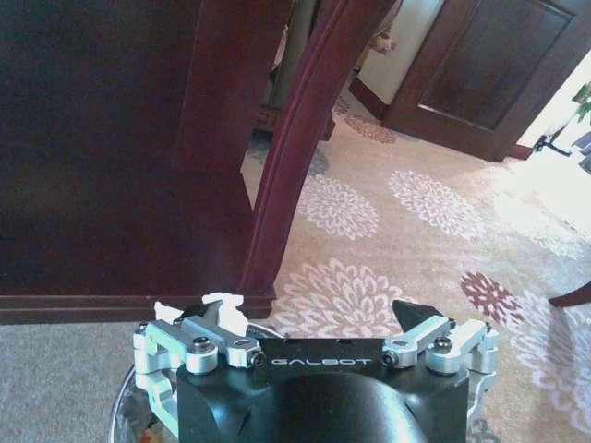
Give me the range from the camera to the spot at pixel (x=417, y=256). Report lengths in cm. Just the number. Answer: 113.9
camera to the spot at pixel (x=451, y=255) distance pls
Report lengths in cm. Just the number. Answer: 120.8
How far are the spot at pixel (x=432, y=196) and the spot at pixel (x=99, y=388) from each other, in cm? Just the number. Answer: 136.7
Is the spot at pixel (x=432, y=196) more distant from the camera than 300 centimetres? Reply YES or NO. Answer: NO
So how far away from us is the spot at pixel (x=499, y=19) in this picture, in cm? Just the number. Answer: 170.8
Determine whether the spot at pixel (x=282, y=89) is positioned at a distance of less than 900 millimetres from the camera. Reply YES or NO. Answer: NO
